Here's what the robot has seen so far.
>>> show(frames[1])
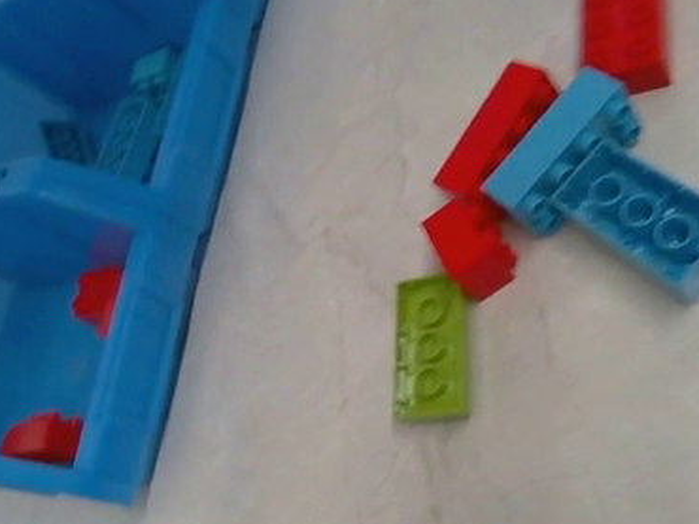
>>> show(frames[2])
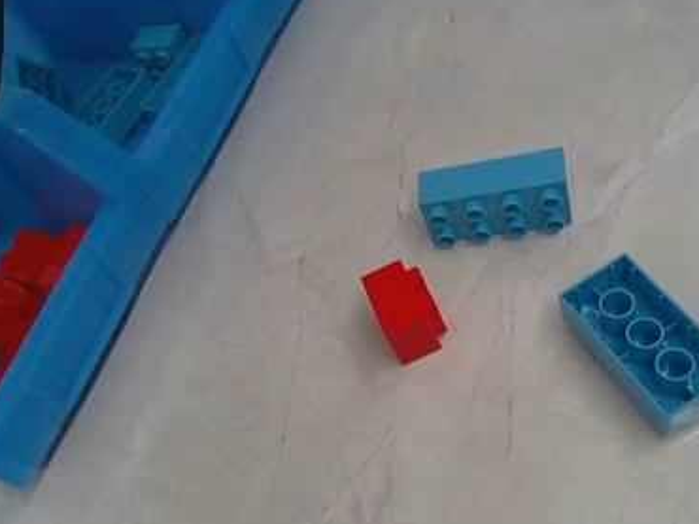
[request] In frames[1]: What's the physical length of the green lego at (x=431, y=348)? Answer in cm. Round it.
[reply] 7 cm
